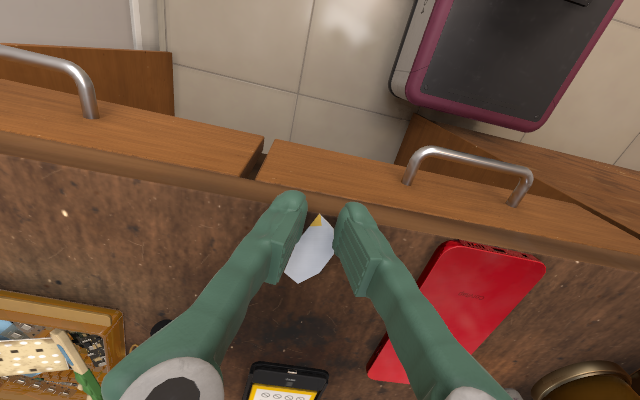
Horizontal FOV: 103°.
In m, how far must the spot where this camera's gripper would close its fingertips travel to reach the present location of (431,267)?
0.087

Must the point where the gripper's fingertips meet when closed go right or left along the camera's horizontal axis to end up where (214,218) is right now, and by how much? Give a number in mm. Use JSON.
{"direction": "left", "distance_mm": 63}

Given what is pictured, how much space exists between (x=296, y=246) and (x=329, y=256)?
0.019 metres

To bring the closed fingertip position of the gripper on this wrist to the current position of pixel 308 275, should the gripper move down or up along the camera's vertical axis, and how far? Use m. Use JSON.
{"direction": "down", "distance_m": 0.032}

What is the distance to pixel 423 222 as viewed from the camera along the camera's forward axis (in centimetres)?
17.4

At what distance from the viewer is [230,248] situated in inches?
6.47

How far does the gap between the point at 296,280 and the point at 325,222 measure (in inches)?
1.71

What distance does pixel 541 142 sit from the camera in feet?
3.019

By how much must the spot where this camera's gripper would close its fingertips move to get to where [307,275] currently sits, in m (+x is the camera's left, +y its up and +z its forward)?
(0.007, -0.032, 0.010)

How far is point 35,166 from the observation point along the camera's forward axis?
13.5 centimetres

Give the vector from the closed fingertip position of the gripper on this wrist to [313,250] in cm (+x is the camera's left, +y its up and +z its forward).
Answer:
(0.3, -1.6, 0.2)

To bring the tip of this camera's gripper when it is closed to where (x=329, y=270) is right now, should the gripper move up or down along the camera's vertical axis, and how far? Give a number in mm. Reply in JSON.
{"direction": "down", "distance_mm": 37}

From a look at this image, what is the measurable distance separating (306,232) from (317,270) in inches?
1.03

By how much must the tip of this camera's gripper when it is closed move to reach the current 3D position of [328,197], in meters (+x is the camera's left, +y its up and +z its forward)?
(-0.006, 0.013, 0.038)

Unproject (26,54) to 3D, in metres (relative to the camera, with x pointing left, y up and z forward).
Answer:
(0.205, 0.102, 0.178)

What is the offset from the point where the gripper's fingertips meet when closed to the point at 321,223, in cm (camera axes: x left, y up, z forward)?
(-0.1, -0.1, -0.7)

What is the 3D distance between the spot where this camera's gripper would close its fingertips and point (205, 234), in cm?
7.5

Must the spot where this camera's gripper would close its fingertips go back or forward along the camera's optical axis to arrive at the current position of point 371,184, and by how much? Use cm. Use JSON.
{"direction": "forward", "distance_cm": 7.9}

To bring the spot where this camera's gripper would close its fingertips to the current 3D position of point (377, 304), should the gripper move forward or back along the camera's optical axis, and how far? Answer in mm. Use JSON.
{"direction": "back", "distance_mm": 36}

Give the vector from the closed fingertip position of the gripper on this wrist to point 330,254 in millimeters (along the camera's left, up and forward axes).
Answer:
(-6, -18, 2)
